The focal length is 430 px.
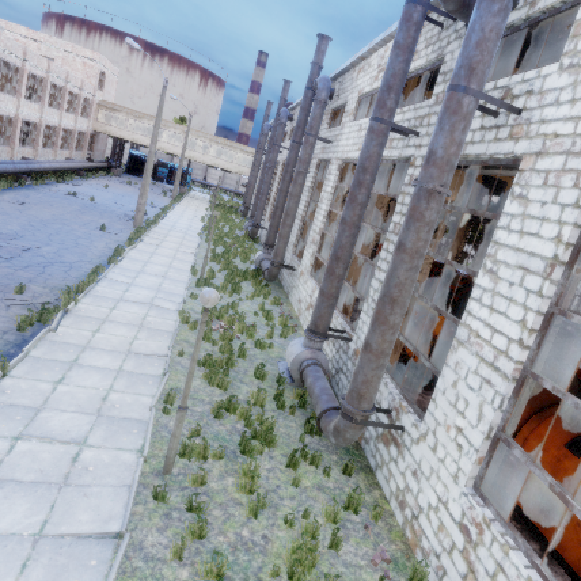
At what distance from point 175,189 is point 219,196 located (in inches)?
767

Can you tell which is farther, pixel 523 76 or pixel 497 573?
pixel 523 76

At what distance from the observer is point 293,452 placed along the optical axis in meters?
8.67

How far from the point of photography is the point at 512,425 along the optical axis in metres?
7.09

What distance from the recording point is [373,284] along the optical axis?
1169cm

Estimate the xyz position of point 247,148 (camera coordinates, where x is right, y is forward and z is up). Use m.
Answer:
(-5.23, 56.37, 18.07)

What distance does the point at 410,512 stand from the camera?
774 centimetres

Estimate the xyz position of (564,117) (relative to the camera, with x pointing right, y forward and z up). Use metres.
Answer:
(4.08, 6.13, 2.57)

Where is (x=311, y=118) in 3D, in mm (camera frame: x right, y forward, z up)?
(1025, 19750, 7771)

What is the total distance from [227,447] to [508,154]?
7732 mm

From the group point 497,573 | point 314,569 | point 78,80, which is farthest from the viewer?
point 78,80

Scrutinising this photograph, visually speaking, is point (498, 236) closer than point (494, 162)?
Yes

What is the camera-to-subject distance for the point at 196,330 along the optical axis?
14.6 m

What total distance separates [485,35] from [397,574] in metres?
8.83

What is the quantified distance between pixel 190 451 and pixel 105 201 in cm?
3047

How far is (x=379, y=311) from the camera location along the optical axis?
8.02 m

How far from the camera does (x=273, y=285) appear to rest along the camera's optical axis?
23.3m

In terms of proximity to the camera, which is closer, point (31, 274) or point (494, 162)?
point (494, 162)

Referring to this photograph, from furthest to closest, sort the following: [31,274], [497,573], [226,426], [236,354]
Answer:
[31,274], [236,354], [226,426], [497,573]

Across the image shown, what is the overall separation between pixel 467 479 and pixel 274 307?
13.6 meters

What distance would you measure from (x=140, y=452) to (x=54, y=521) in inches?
76.2

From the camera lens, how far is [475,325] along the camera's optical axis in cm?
708

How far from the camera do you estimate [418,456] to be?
310 inches
